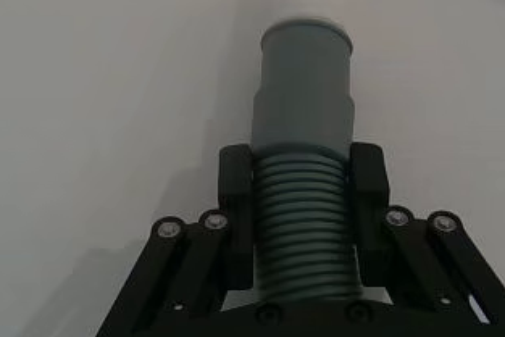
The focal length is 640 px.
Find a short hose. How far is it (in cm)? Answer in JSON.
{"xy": [305, 86], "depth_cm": 15.3}
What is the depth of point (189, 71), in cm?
16.5
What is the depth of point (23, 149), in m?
0.149
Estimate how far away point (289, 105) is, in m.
0.151
